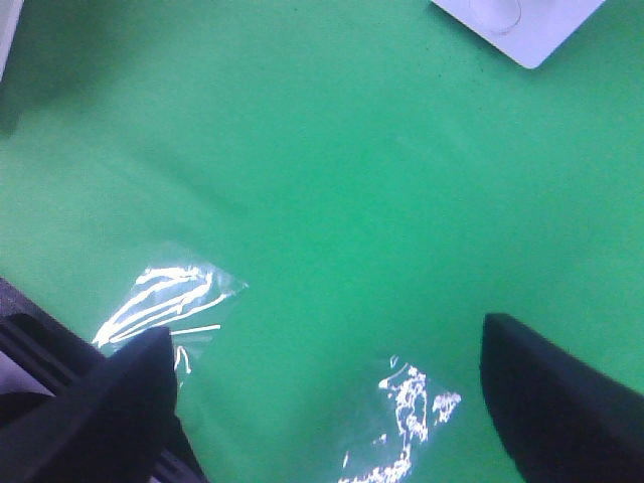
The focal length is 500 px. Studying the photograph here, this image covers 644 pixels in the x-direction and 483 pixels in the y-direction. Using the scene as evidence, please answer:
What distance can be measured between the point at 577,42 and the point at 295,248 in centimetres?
26.4

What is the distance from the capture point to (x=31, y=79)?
1.100ft

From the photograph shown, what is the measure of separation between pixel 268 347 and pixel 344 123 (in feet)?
0.52

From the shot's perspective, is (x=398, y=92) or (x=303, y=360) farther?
(x=398, y=92)

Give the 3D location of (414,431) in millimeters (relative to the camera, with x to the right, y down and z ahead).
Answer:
(56, 127, 310)

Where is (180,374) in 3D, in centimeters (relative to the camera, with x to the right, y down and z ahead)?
(-8.5, 9.1, 30.4)

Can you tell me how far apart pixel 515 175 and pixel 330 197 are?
132 mm

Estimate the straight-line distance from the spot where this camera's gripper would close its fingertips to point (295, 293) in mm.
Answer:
202

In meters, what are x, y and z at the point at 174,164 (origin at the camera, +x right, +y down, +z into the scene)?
(-0.097, -0.039, 0.332)

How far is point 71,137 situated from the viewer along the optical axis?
0.33 metres

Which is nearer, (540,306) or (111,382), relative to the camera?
(111,382)

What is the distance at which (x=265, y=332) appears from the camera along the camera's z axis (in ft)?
1.03

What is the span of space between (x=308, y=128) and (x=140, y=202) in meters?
0.12

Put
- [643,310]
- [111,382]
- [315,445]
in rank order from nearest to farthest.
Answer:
[111,382]
[315,445]
[643,310]

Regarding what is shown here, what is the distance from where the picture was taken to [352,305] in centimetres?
32.3

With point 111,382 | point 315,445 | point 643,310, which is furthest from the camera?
point 643,310

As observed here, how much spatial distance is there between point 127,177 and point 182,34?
0.11 meters

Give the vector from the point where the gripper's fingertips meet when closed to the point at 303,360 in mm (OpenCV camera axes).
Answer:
(-12, 54, 192)

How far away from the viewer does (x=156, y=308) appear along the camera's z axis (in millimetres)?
311

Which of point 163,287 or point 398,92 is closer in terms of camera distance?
point 163,287

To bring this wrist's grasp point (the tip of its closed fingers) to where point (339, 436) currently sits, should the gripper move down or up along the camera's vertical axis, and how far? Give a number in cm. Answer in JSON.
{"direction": "down", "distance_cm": 9.7}

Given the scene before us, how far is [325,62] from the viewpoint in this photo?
1.176 feet

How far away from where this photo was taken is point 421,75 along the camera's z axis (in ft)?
1.19

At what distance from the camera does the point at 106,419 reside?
0.08 metres

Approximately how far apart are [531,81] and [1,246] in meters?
0.37

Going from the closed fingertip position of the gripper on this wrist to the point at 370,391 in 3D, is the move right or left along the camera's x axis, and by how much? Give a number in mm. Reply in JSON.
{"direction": "right", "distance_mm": 30}

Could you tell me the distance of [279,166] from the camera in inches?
13.33
